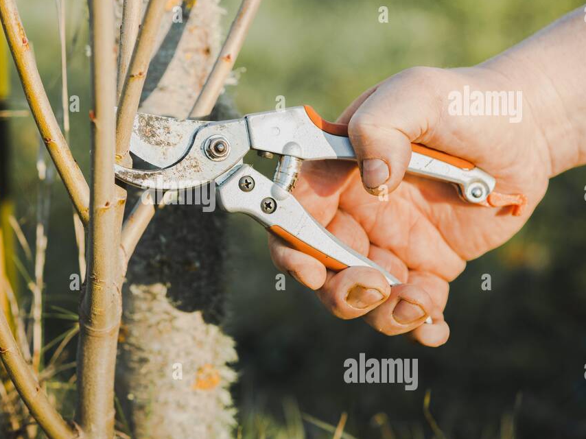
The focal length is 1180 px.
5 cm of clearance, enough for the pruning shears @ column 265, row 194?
Nope
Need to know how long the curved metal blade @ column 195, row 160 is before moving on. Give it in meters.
0.067 m
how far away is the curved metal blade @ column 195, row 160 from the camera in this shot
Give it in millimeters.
592 mm
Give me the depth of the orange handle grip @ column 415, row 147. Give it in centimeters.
62.5 cm
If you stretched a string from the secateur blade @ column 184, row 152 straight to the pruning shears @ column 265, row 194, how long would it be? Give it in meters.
0.047 m
